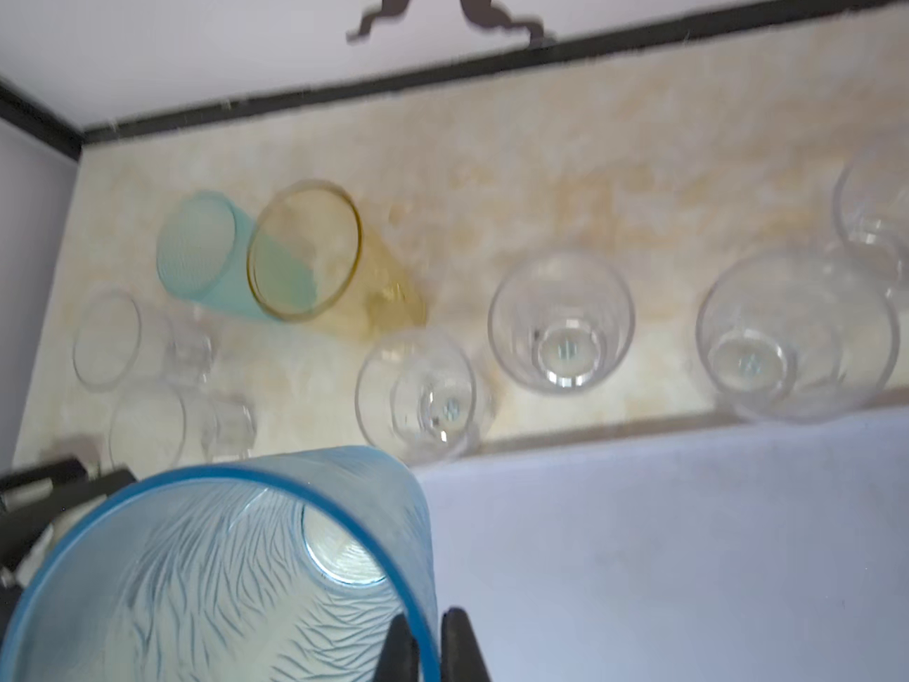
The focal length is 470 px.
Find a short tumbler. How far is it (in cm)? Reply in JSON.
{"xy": [150, 628], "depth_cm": 11.9}
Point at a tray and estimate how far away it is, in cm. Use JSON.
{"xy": [779, 617], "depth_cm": 28.3}
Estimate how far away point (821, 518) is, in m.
0.285
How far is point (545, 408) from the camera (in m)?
0.357
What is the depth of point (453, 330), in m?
0.395
